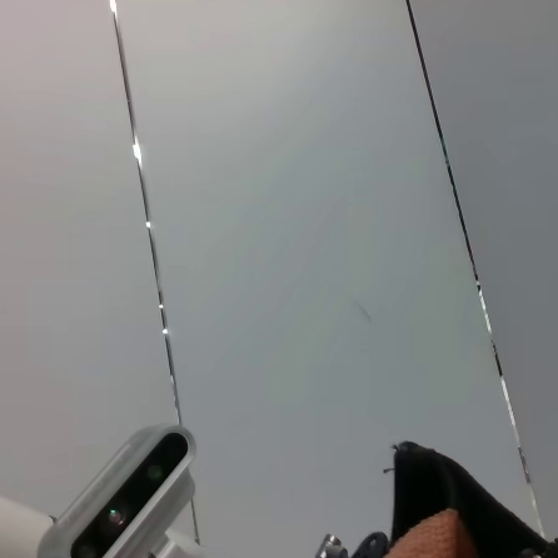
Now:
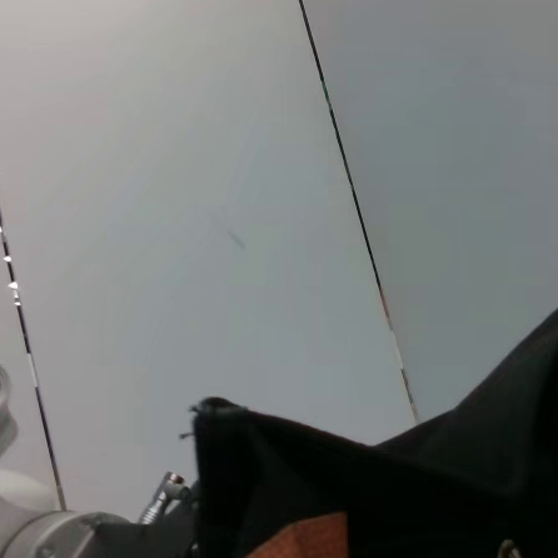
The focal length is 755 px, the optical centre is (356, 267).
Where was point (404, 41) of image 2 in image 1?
[529, 126]
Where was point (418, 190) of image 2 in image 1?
[539, 266]
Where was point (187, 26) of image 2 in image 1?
[325, 110]
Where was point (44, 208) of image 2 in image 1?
[195, 272]
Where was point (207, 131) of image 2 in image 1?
[339, 205]
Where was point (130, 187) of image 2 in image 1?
[269, 255]
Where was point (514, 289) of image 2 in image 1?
out of view
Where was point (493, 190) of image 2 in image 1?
out of view
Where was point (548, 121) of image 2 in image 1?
out of view
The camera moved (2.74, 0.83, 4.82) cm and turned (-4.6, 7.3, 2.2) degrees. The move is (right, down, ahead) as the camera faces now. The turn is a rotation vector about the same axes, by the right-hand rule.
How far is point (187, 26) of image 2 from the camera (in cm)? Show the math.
Match in image 1: (325, 110)
Lens distortion: small
Corrected for the turn = (325, 110) rotated by (4.6, -7.3, -2.2) degrees = (218, 46)
Parallax in x = 218 - 187 = 31 px
Pixels from centre = 218 - 356 = -138 px
Depth = (focal length · move right - pixels from centre · move ahead) / parallax = (755 · 2.74 - (-138) · 4.82) / 31 = (2068.7 - (-665.16)) / 31 = 2733.86 / 31 = 88.2 cm
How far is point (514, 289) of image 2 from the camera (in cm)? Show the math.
Match in image 1: out of view, so can't triangulate
Estimated depth ≈ 74.9 cm
